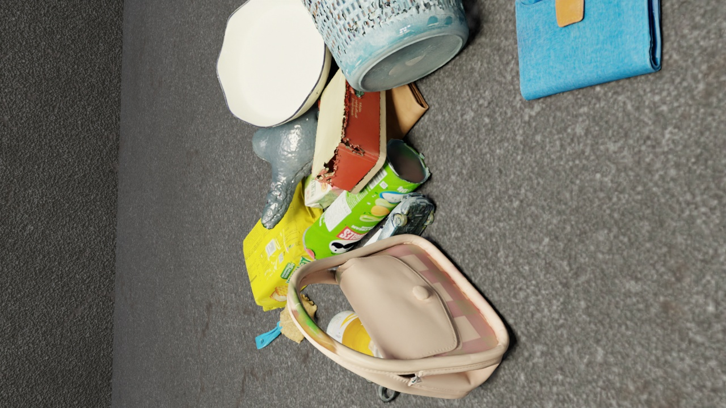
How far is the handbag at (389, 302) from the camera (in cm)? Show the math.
Opposite edges: (290, 316), (500, 316)
True size across the line of sight ≈ 22.4 cm
Size in pixels = 500 - 290 = 210 px
Focal length ≈ 520 px
Distance = focal length · true size / size in pixels = 520 · 22.4 / 210 = 55.5 cm
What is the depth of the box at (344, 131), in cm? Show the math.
Opposite edges: (341, 71), (328, 184)
True size across the line of sight ≈ 14.9 cm
Size in pixels = √((341 - 328)² + (184 - 71)²) = 114 px
Distance = focal length · true size / size in pixels = 520 · 14.9 / 114 = 68.0 cm
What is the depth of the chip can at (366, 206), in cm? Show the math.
Opposite edges: (416, 150), (314, 259)
True size across the line of sight ≈ 21.1 cm
Size in pixels = √((416 - 314)² + (259 - 150)²) = 149 px
Distance = focal length · true size / size in pixels = 520 · 21.1 / 149 = 73.6 cm
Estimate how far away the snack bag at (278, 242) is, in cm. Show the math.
Opposite edges: (316, 208), (257, 304)
True size across the line of sight ≈ 20.3 cm
Size in pixels = √((316 - 257)² + (304 - 208)²) = 113 px
Distance = focal length · true size / size in pixels = 520 · 20.3 / 113 = 93.4 cm
